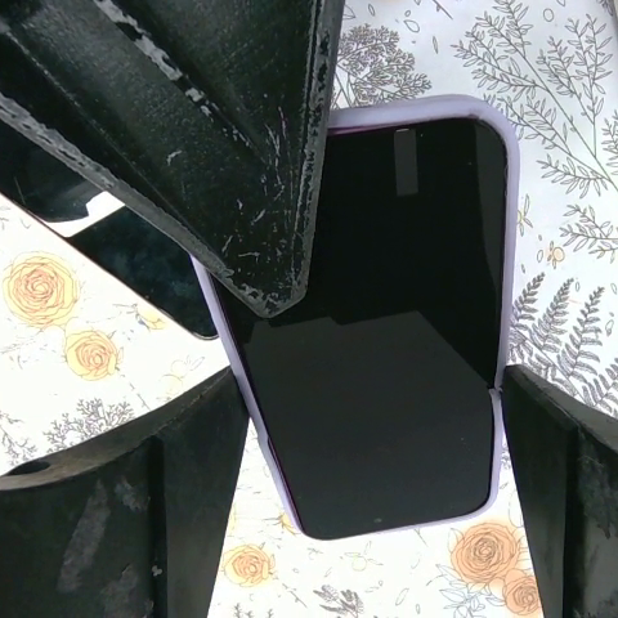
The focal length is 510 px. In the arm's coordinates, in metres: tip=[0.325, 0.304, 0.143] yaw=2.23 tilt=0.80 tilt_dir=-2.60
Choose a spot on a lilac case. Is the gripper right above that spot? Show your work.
Lilac case: pixel (452, 106)
Where the gripper would land: (372, 380)
Offset right in the picture ≈ 0.012 m
Offset up in the picture ≈ 0.066 m
Picture right, in the arm's axes = (cos(yaw), sin(yaw)) = (cos(2.23), sin(2.23)) = (-0.612, 0.790)
Picture up, in the arm's axes = (-sin(yaw), cos(yaw)) = (-0.790, -0.612)
Move = offset right × picture right + offset up × picture up = 0.012 × (-0.612, 0.790) + 0.066 × (-0.790, -0.612) = (-0.059, -0.031) m
Goal = tip + move = (0.325, 0.304) + (-0.059, -0.031) = (0.266, 0.273) m
Length of the move = √((-0.059)² + (-0.031)²) = 0.067 m
Lined up (within 0.02 m)? 0.067 ≥ 0.02, so no
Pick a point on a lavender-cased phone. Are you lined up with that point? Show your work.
Lavender-cased phone: pixel (357, 299)
Where the gripper would land: (372, 380)
Offset right in the picture ≈ -0.006 m
Offset up in the picture ≈ 0.025 m
Picture right, in the arm's axes = (cos(yaw), sin(yaw)) = (cos(2.23), sin(2.23)) = (-0.612, 0.790)
Picture up, in the arm's axes = (-sin(yaw), cos(yaw)) = (-0.790, -0.612)
Move = offset right × picture right + offset up × picture up = -0.006 × (-0.612, 0.790) + 0.025 × (-0.790, -0.612) = (-0.016, -0.020) m
Goal = tip + move = (0.325, 0.304) + (-0.016, -0.020) = (0.309, 0.284) m
Length of the move = √((-0.016)² + (-0.020)²) = 0.026 m
Lined up (within 0.02 m)? 0.026 ≥ 0.02, so no
